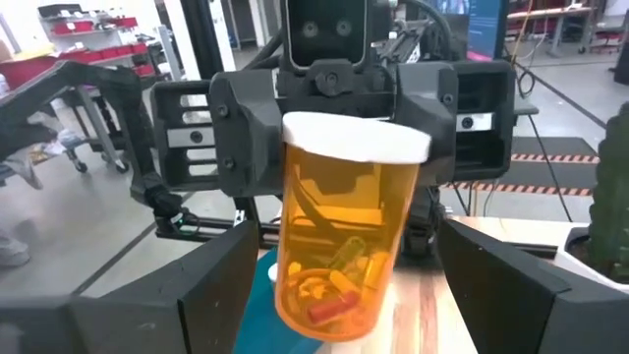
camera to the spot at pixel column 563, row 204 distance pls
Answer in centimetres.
219.6 centimetres.
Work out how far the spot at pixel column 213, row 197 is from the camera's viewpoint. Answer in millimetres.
2708 millimetres.
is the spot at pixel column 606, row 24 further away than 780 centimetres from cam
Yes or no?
No.
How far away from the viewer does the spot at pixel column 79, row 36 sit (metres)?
3.188 metres.
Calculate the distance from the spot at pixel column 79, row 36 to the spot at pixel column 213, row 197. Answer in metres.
2.267 metres.
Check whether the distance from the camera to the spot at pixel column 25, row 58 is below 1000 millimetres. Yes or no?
No.
